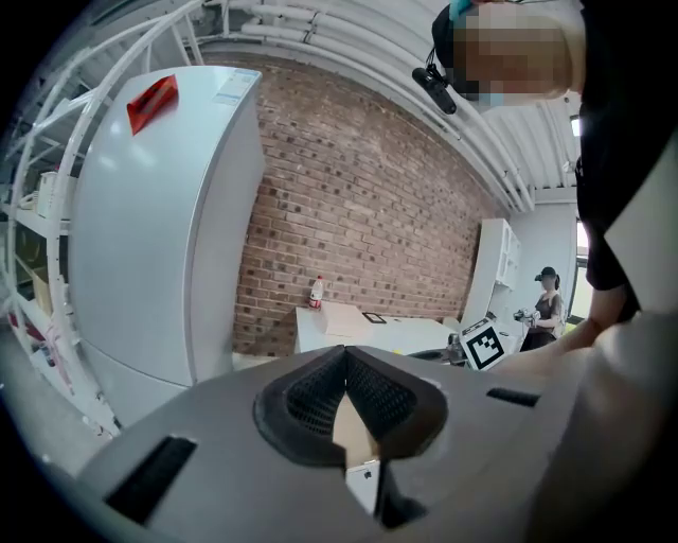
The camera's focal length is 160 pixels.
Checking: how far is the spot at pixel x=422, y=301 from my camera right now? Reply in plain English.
It's 1322 mm away.
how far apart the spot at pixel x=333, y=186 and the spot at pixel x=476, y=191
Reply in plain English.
Straight line: 1791 mm.
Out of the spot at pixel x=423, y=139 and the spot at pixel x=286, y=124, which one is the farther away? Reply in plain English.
That would be the spot at pixel x=423, y=139.
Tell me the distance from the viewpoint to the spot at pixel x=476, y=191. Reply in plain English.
1465 mm.
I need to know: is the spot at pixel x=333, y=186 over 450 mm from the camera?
Yes.
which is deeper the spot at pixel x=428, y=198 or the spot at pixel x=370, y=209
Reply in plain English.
That's the spot at pixel x=428, y=198.
